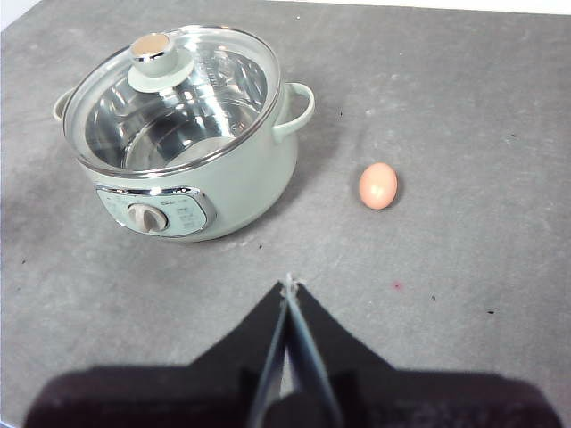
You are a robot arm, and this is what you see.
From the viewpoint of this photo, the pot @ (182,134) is 54 centimeters away.
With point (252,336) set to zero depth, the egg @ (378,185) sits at 36 centimeters.
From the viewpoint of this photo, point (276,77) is 43 centimeters away.
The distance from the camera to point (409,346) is 38 centimeters.
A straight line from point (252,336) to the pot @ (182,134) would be 48 centimeters long.
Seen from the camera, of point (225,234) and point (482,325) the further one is point (225,234).
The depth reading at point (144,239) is 49 centimeters.
